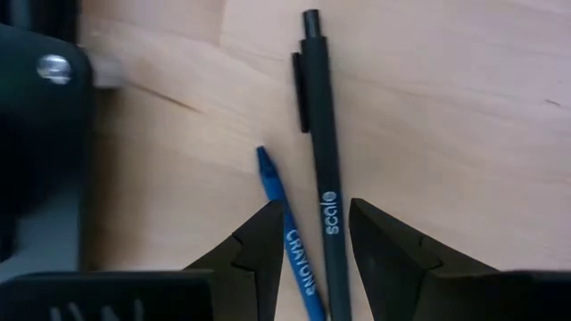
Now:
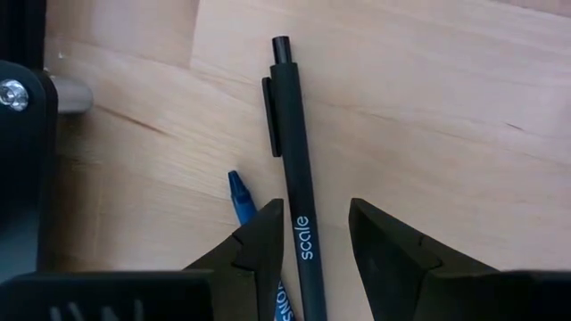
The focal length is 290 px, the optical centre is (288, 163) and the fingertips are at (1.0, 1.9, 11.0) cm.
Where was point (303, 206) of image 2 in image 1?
[328, 182]
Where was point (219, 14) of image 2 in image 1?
out of view
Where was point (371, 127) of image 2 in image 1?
[399, 103]
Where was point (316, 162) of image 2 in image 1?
[343, 138]
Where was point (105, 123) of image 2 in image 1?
[138, 99]
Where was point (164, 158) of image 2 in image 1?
[194, 133]
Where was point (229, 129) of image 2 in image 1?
[259, 105]
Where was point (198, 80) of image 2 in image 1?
[228, 56]
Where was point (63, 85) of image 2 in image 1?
[98, 61]
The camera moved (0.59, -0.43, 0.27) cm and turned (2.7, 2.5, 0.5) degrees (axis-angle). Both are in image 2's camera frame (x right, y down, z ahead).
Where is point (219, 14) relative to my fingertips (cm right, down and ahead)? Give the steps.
Match in image 1: out of view, so can't triangulate
Depth by eye: about 10.8 cm
Right of the camera = (x - centre x) * depth / focal length = (219 - 288) * 10.8 / 290 = -2.6 cm
Down from the camera = (y - centre y) * depth / focal length = (14 - 163) * 10.8 / 290 = -5.5 cm
Offset = (right, down, depth) - fingertips = (-2.6, -5.5, 10.8) - (1.0, 1.9, 11.0) = (-3.6, -7.4, -0.2) cm
Is that point where the fingertips would close? no
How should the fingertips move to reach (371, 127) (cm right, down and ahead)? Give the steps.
Match in image 1: (399, 103)
Lens distortion: small, but the shift is too small to rely on once the turn is undone
Depth by eye: about 11.1 cm
Right of the camera = (x - centre x) * depth / focal length = (371 - 288) * 11.1 / 290 = 3.2 cm
Down from the camera = (y - centre y) * depth / focal length = (127 - 163) * 11.1 / 290 = -1.4 cm
Offset = (right, down, depth) - fingertips = (3.2, -1.4, 11.1) - (1.0, 1.9, 11.0) = (2.2, -3.3, 0.1) cm
Is that point where the fingertips would close? no
